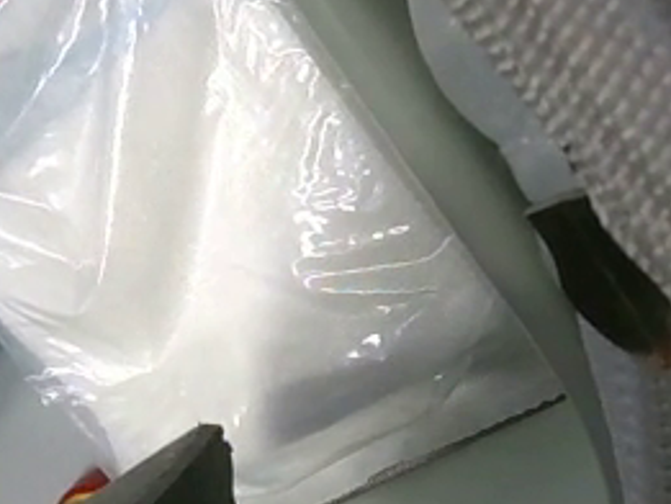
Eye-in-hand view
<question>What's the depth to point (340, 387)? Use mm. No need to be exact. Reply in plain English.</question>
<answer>Roughly 147mm.</answer>
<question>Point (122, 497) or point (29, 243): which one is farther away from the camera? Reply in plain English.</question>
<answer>point (29, 243)</answer>
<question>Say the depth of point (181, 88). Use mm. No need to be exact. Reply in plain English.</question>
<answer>Maybe 144mm.</answer>
